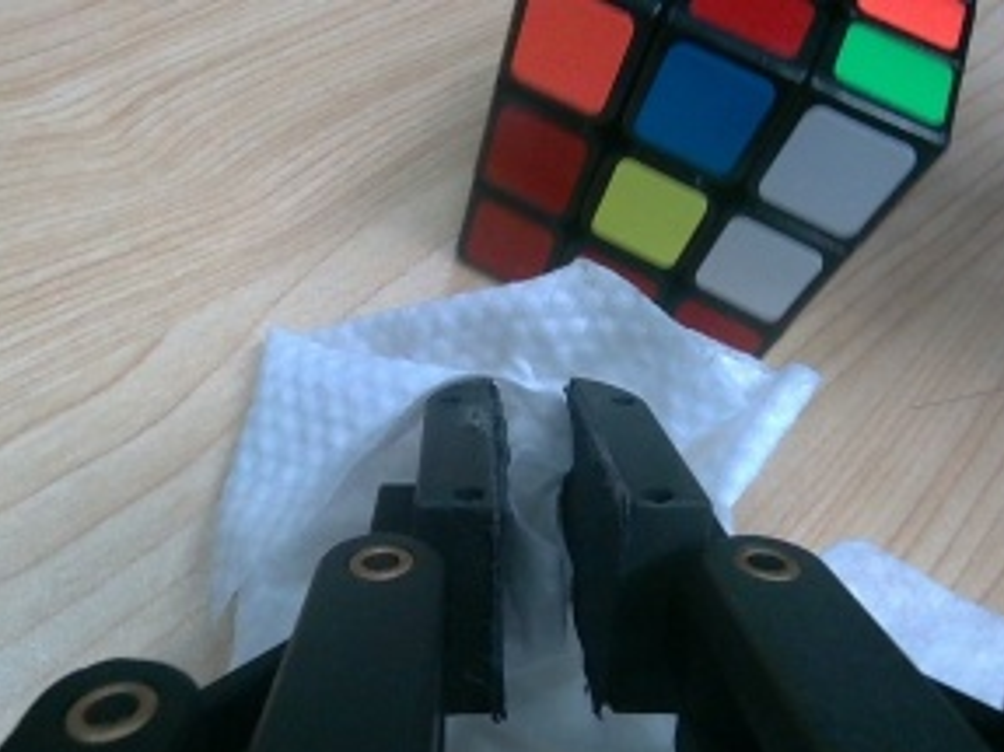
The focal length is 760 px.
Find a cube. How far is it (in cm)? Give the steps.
Pixel: (704, 148)
Edge pixels: (493, 91), (908, 189)
Apparent span = √((908 - 493)² + (189 - 91)²) = 426 px
Real span ≈ 6.2 cm
Distance = focal length · real span / apparent span = 760 · 6.2 / 426 = 11.1 cm
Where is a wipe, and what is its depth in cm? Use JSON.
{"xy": [327, 435], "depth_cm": 10.1}
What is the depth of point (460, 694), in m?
0.07
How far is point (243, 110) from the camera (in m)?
0.15
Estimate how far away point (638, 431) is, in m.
0.09
